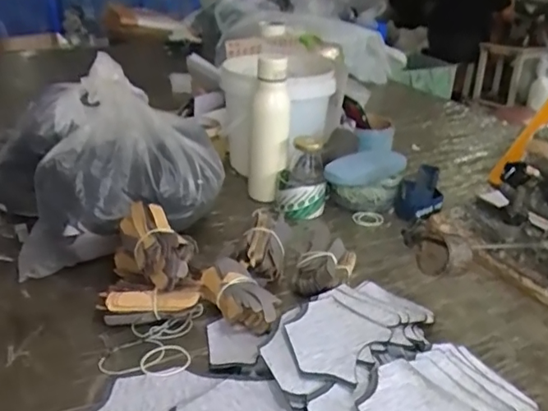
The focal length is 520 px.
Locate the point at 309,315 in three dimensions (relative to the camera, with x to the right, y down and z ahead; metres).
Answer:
(0.039, 0.120, 0.569)

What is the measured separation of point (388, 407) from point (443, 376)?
85 mm

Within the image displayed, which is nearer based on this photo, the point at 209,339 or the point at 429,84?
the point at 209,339

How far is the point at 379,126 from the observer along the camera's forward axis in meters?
0.951

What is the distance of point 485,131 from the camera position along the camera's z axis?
1287 millimetres

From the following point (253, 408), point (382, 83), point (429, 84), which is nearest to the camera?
point (253, 408)

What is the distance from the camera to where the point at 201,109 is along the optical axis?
111.5cm

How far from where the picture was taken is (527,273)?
700mm

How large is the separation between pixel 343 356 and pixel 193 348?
169mm

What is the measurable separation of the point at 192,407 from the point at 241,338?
10.7 cm

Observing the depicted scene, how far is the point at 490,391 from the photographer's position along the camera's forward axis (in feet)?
1.624

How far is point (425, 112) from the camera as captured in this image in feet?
4.543

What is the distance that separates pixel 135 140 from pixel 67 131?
0.086 m

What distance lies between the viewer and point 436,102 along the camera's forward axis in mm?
1462

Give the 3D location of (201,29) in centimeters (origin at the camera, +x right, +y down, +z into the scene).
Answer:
(-31.4, -76.5, 225.3)

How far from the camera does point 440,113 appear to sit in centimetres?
135.9

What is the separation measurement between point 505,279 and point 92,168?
56.2cm

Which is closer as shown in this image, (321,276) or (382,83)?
(321,276)

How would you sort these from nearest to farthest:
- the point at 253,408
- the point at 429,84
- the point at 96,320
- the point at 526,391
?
1. the point at 253,408
2. the point at 526,391
3. the point at 96,320
4. the point at 429,84

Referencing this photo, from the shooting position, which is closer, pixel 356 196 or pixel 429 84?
pixel 356 196

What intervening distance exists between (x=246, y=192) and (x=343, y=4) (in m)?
1.629

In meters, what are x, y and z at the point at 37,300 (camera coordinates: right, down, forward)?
(-0.283, 0.114, 0.622)

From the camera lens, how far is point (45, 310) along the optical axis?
1.995ft
